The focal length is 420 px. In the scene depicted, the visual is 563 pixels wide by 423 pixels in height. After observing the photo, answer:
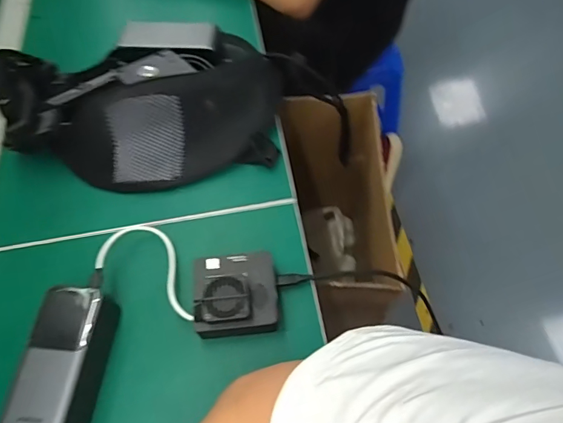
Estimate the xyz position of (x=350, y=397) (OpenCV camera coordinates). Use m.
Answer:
(0.038, 0.101, 0.231)

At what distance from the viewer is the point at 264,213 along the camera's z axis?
1.508 feet

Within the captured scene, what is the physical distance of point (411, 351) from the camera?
24.3 cm

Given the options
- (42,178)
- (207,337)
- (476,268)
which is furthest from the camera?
(476,268)

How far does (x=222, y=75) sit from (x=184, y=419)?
39.7 cm

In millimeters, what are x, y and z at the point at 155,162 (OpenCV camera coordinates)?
(-145, -57, 489)

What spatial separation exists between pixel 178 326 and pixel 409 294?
2.952 ft

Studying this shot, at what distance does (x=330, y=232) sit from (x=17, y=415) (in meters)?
0.822

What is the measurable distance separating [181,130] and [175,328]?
0.221m

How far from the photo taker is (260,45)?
59.7 cm

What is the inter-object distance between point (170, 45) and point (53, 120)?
0.166m

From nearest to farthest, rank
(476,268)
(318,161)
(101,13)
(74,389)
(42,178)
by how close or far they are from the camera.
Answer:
(74,389), (42,178), (101,13), (318,161), (476,268)

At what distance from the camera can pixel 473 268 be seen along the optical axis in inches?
61.85

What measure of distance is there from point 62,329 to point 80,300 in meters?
0.028

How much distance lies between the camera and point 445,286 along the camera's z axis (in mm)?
1634

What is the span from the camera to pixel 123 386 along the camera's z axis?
397 mm

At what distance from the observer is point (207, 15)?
653 mm

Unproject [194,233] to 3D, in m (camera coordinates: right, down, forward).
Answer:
(-0.093, 0.024, 0.450)

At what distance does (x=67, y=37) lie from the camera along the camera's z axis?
2.037 ft

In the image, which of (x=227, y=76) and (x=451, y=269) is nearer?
(x=227, y=76)

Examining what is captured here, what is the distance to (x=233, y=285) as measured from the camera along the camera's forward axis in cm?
38.6

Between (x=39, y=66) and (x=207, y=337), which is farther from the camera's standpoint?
(x=39, y=66)

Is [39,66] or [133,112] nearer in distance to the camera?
[133,112]
